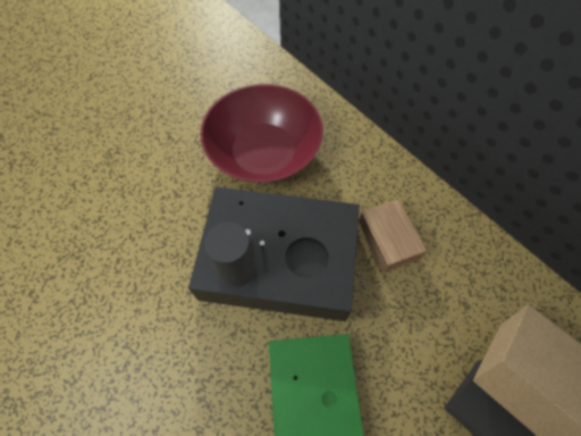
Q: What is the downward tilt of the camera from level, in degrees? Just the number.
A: 63
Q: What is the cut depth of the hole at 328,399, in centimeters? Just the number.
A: 0.4
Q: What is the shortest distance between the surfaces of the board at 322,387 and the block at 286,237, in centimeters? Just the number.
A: 1.4
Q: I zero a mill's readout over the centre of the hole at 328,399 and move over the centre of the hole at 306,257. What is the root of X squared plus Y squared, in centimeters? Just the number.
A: 12.1
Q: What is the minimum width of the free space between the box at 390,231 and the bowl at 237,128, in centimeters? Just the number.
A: 7.5
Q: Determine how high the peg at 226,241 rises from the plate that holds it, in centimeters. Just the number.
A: 6.4
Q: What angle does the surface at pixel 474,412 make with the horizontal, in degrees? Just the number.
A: 0
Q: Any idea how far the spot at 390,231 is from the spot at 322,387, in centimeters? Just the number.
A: 16.3
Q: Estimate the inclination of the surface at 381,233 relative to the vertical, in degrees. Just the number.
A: 89
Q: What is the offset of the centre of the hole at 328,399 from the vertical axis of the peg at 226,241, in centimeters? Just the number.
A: 13.5
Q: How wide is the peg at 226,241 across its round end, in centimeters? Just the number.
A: 3.4
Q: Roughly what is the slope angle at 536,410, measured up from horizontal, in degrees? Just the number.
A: 66
